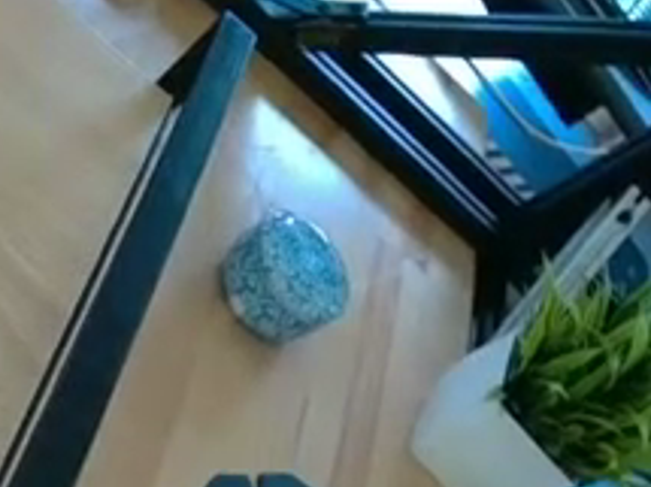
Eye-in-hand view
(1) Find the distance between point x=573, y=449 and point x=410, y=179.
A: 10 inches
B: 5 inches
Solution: A
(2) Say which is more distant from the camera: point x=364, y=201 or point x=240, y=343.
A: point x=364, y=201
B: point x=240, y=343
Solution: A
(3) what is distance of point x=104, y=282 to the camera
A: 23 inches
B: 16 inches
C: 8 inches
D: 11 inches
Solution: C
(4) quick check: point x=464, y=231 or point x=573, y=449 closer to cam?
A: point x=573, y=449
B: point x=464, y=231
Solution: A
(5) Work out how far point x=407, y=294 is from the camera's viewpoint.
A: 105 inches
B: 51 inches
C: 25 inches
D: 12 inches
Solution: C
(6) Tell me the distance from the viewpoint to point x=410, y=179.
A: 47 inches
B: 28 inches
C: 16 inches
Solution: B
